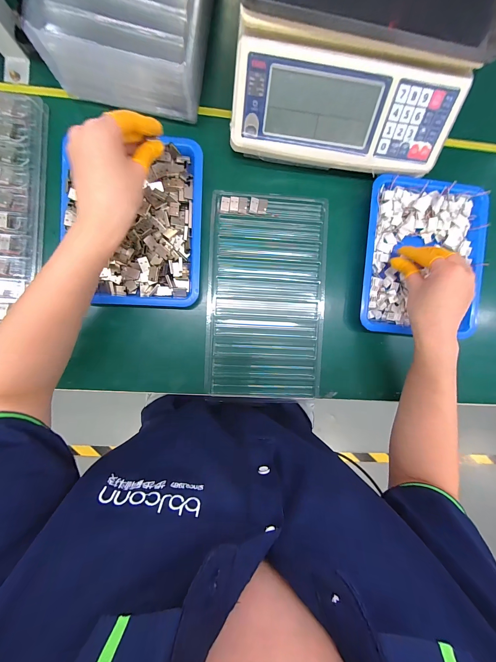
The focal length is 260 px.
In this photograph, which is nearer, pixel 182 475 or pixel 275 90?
pixel 182 475

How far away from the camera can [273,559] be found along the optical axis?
16.3 cm

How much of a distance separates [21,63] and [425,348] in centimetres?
62.3

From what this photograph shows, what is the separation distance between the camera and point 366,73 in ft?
0.96

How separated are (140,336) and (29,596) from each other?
11.25 inches

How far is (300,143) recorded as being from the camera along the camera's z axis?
13.18 inches

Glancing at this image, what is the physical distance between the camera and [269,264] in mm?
374

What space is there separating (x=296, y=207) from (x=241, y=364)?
23.9 centimetres

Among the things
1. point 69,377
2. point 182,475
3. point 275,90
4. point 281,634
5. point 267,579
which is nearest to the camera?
point 281,634

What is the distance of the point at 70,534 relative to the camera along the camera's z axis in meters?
0.16

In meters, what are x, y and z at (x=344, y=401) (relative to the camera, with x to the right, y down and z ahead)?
(0.454, 0.335, 1.207)

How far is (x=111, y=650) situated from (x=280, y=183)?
0.45 m

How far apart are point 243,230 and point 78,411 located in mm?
456

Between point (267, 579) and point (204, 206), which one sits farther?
point (204, 206)

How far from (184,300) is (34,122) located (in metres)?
0.29

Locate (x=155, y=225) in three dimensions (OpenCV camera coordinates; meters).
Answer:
(-0.119, -0.136, 0.330)

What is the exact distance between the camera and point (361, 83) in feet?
0.98

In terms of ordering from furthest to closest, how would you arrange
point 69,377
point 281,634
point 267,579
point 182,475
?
point 69,377, point 182,475, point 267,579, point 281,634

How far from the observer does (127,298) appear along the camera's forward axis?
33.1cm

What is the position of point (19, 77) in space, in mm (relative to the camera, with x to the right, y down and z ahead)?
(-298, -331, 333)

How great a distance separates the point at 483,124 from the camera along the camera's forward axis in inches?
17.07

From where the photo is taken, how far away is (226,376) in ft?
1.20

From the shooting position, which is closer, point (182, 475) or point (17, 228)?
point (182, 475)
